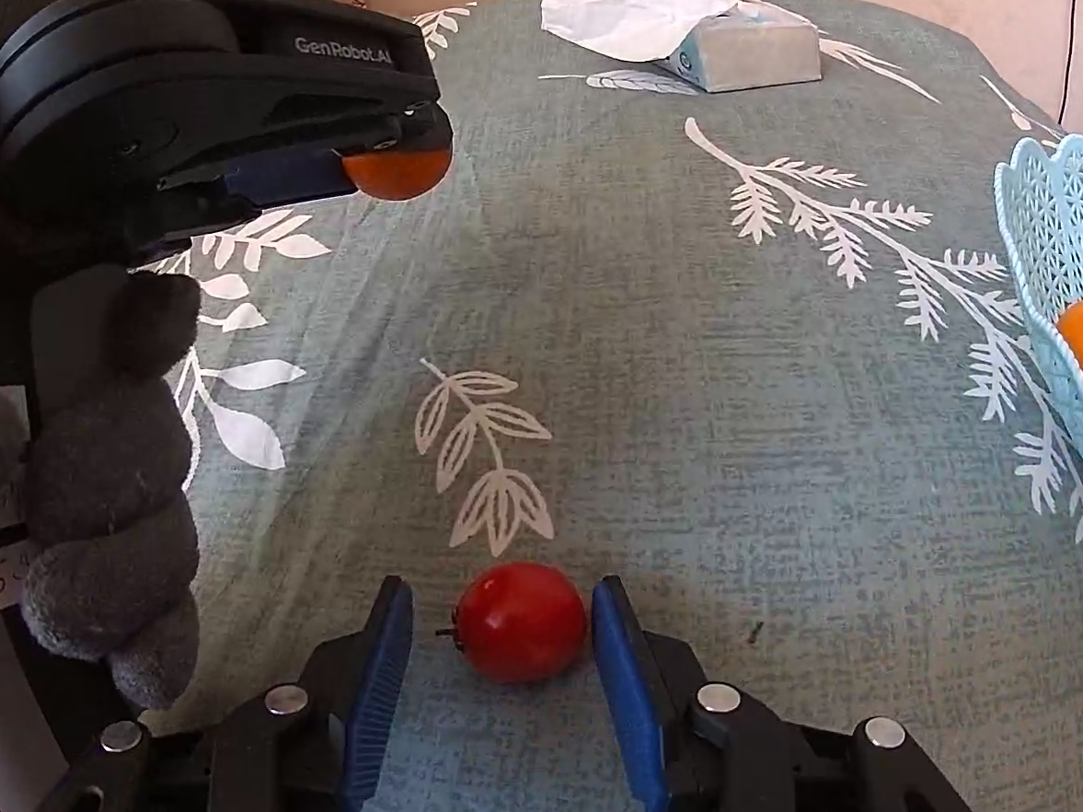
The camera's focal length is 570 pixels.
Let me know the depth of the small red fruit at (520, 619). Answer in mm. 110
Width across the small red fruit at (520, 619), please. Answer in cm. 2.7
